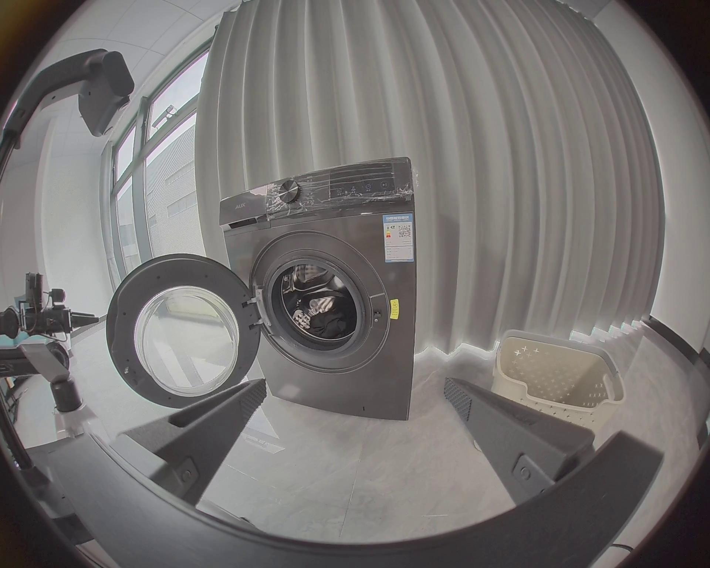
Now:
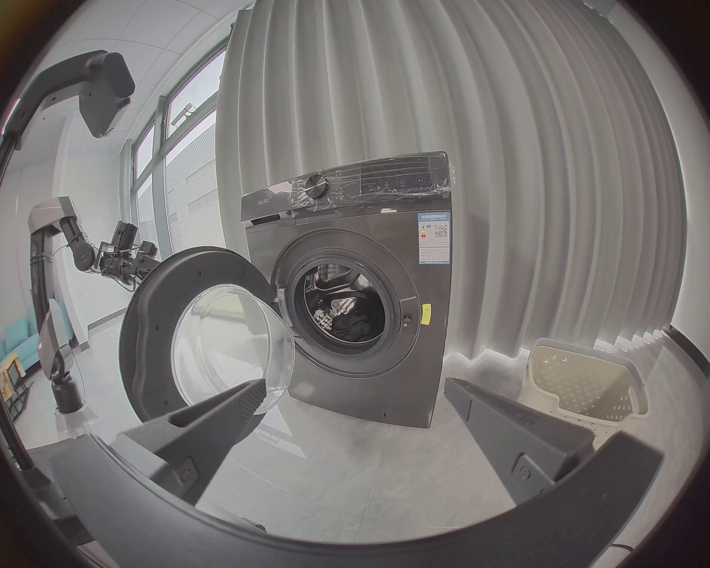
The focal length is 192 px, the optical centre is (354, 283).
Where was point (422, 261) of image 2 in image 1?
[388, 259]
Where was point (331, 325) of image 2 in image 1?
[309, 324]
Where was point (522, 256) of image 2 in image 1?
[492, 254]
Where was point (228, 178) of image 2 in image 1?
[207, 181]
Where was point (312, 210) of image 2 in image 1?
[285, 213]
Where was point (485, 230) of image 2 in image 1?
[455, 230]
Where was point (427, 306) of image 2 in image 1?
[395, 302]
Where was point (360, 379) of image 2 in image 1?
[337, 374]
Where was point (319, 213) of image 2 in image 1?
[293, 217]
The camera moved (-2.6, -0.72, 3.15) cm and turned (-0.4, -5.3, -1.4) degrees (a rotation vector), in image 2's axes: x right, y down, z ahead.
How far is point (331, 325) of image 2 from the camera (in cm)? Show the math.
Same point in image 1: (309, 324)
Lens distortion: small
Without the rotation = (309, 324) rotated by (0.4, 5.3, 1.4) degrees = (326, 321)
Shift in x = 326 − 331 = -5 px, too small to triangulate
Estimated depth ≈ 64.6 cm
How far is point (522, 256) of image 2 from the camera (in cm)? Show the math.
Same point in image 1: (492, 254)
Lens distortion: too large to triangulate
Estimated depth ≈ 67.3 cm
